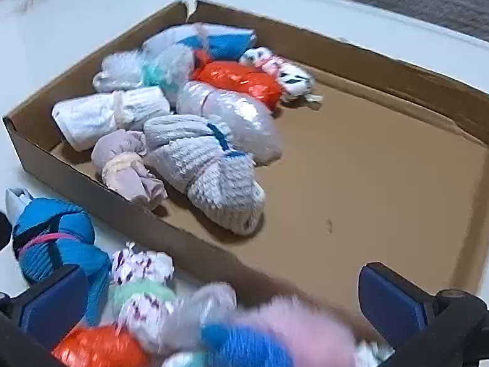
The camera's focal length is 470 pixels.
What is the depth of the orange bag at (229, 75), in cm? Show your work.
Real size ≈ 6.9 cm
Opposite edges: (198, 63), (280, 96)
Apparent size = √((280 − 198)² + (96 − 63)²) = 88 px
Distance from the camera = focal length × real size ÷ apparent size = 470 × 6.9 ÷ 88 = 36.9 cm
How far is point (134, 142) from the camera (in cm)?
29.8
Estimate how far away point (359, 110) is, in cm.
36.3
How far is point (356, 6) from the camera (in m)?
0.51
